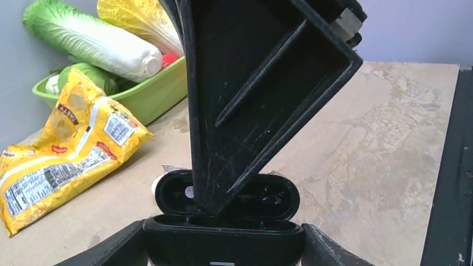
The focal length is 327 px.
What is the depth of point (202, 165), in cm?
12.6
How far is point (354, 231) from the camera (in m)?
0.325
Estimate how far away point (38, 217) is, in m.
0.431
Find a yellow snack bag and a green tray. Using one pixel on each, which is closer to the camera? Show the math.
Yellow snack bag: pixel (62, 158), depth ≈ 48.8 cm
Green tray: pixel (149, 96), depth ≈ 53.9 cm
Comparison: 48.8 < 53.9
Closer to the camera: yellow snack bag
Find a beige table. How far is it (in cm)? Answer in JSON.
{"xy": [370, 145], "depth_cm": 42.4}
